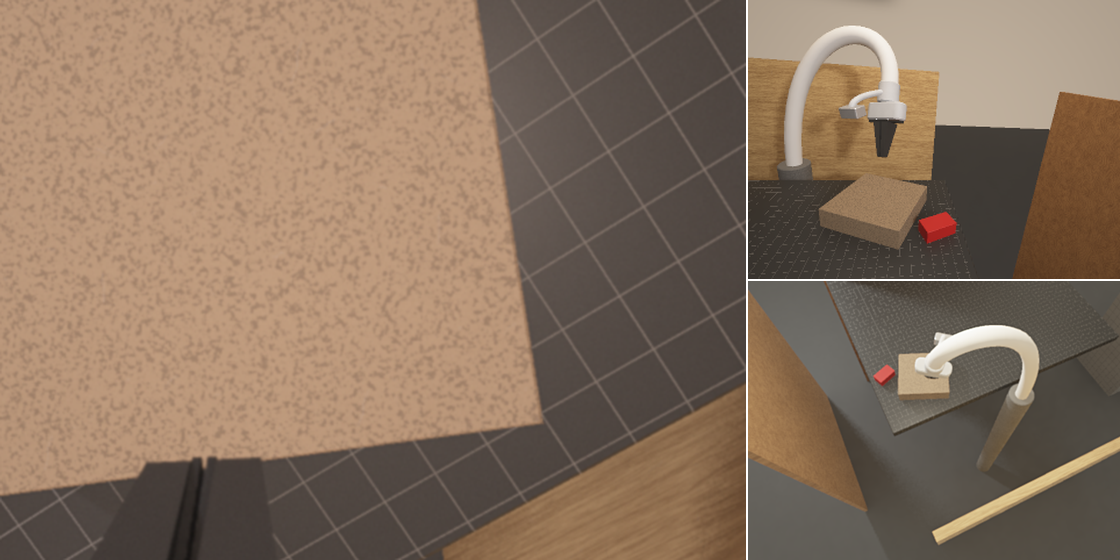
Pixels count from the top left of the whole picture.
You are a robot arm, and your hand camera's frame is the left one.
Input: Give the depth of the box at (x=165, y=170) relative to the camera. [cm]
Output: about 17.3 cm
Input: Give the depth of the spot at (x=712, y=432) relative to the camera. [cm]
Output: about 85.7 cm
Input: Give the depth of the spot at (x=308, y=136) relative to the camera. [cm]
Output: about 16.9 cm
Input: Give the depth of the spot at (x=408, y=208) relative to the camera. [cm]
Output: about 17.1 cm
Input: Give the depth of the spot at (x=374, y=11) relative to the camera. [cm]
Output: about 16.4 cm
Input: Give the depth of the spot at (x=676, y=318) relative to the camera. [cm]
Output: about 21.6 cm
